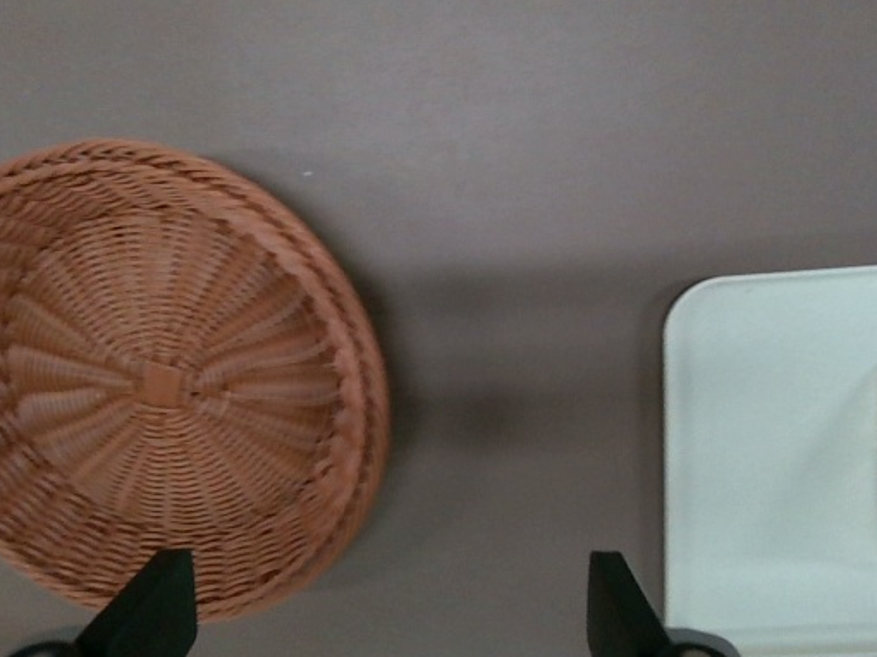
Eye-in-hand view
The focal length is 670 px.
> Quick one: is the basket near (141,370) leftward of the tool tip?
Yep
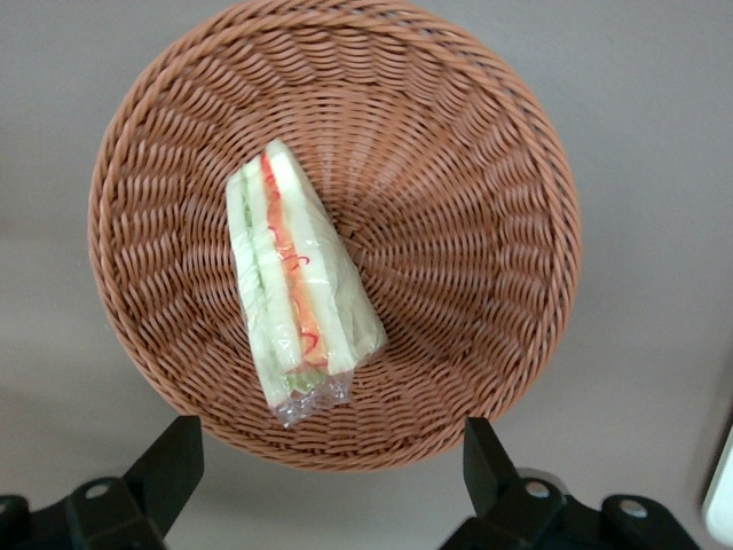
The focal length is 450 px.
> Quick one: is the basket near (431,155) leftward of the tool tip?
Nope
